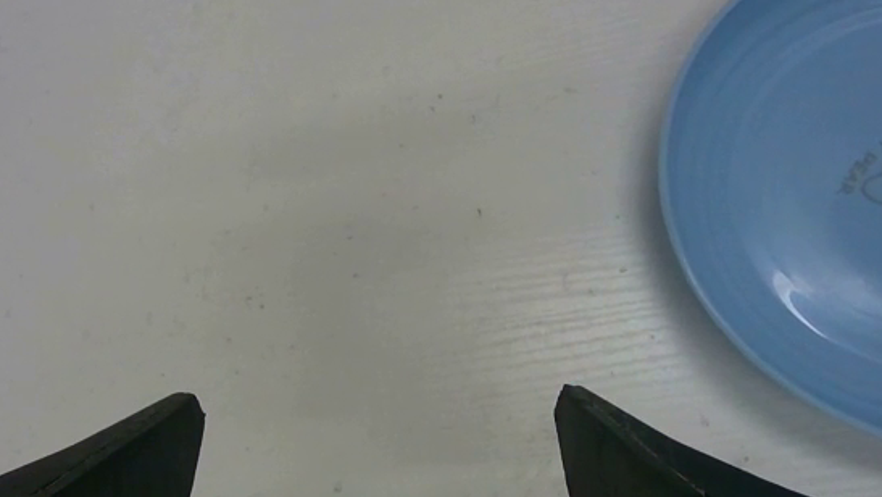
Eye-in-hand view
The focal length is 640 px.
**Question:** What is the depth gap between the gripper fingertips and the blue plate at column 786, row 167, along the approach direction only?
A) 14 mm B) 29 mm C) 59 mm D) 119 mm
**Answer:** D

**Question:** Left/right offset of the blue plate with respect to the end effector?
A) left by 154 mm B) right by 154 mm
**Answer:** B

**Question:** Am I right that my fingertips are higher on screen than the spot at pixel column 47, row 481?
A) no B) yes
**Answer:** B

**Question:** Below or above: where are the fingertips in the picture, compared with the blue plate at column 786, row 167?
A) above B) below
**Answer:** B

